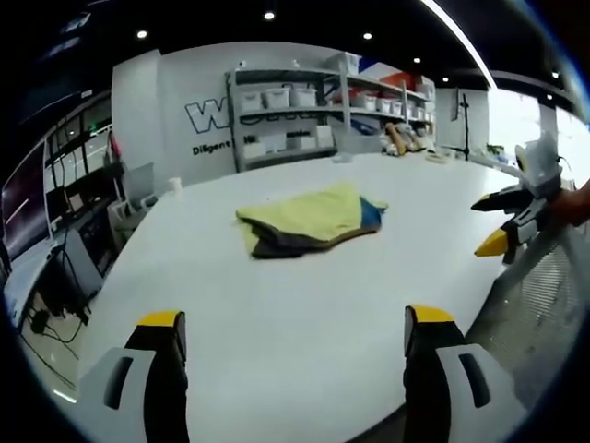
The camera is separated from point (181, 134) by 2.1 m.
The picture puts point (300, 64) at a depth of 2.4 m.
The z-distance from the camera to point (372, 317) is 0.2 m.
In the real scene, point (180, 173) and point (181, 134) are separated by 0.5 m, point to point.
